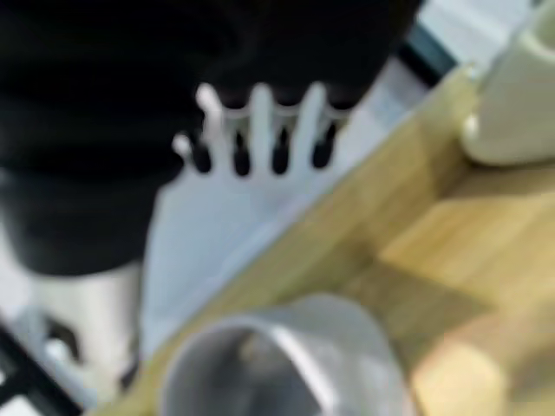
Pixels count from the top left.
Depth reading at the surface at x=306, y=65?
2.9 inches
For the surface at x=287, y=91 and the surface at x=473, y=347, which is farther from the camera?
the surface at x=473, y=347
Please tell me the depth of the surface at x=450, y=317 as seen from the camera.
6.0 inches
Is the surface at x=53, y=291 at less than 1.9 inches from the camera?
no
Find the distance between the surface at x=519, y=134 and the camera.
7.7 inches
